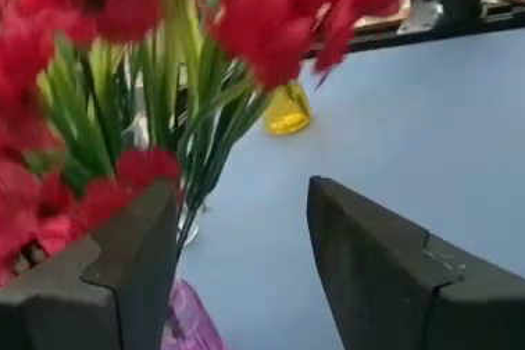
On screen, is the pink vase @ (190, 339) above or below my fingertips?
below
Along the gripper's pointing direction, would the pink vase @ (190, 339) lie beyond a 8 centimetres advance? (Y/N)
Y
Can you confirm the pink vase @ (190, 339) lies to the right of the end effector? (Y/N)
N
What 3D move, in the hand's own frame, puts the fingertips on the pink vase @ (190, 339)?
left: 1.8 centimetres, down: 18.3 centimetres, forward: 13.1 centimetres
